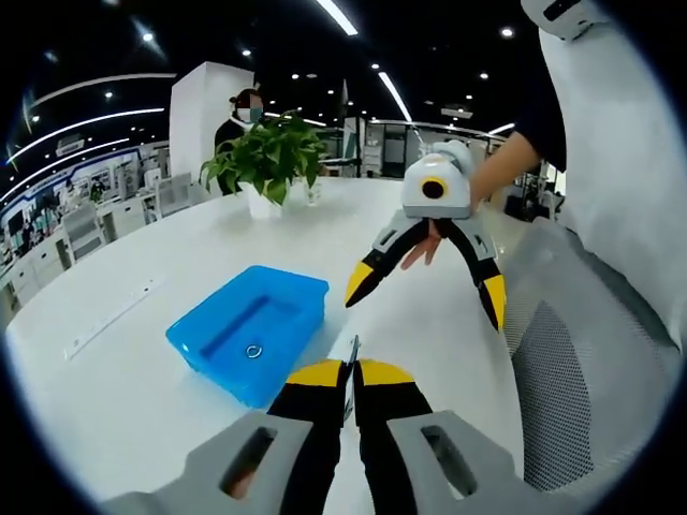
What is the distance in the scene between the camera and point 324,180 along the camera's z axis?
1.566 m

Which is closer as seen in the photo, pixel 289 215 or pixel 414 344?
pixel 414 344

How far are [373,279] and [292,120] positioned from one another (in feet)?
1.920

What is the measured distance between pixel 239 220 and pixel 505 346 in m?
0.755

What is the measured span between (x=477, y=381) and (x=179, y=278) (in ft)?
1.624

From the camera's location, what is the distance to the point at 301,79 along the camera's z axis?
332.5cm

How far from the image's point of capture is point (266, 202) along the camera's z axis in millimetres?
654

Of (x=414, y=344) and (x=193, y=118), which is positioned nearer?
(x=414, y=344)

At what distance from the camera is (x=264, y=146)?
51.5 cm

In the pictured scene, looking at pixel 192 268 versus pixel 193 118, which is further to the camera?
pixel 193 118

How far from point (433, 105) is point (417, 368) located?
6026 mm

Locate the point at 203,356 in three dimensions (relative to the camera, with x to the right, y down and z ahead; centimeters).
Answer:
(-16.3, 11.1, 20.0)

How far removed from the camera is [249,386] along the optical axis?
14.0 cm

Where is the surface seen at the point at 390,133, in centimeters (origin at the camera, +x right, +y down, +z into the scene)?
(106.6, -317.1, 507.7)

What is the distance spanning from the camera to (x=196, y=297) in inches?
11.87

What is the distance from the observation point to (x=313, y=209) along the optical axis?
2.560 feet

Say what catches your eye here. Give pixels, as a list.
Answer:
- tweezers (349, 380)

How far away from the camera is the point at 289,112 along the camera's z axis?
565 millimetres
